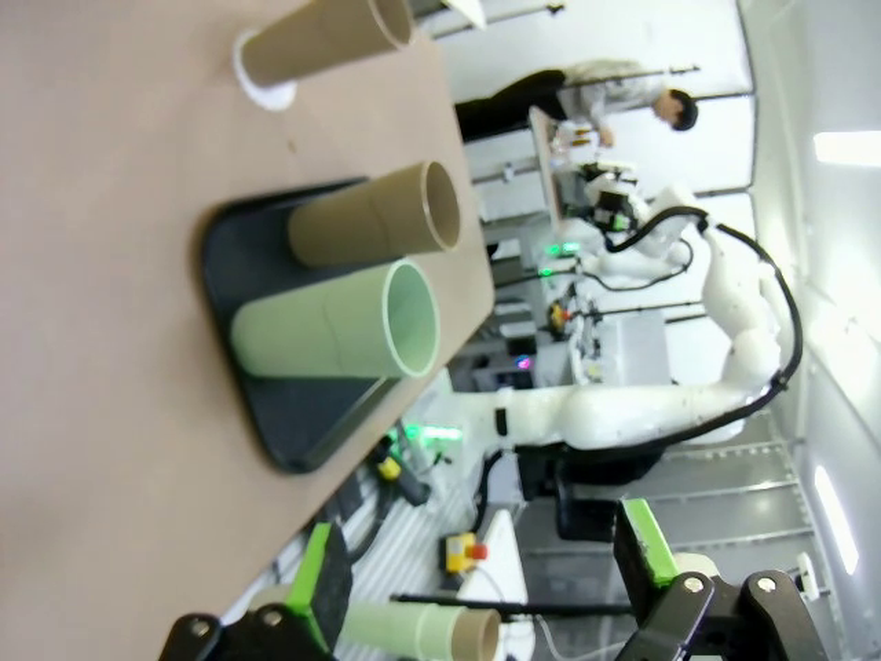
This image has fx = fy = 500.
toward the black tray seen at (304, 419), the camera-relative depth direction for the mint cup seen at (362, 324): farther
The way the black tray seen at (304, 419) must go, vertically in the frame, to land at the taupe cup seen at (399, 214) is up.
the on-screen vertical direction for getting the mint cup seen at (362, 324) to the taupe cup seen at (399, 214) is up
